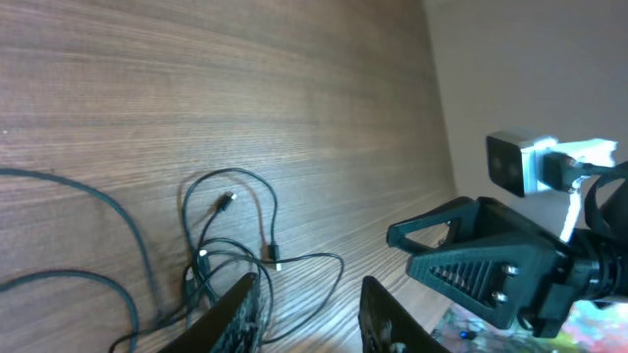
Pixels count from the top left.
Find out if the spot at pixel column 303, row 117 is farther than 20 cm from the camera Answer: yes
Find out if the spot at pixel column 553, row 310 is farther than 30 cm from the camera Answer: no
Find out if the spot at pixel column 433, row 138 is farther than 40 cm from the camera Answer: yes
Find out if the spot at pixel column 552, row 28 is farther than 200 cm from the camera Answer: no
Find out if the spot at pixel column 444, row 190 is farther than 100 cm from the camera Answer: no
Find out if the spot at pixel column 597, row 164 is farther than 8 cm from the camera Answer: yes
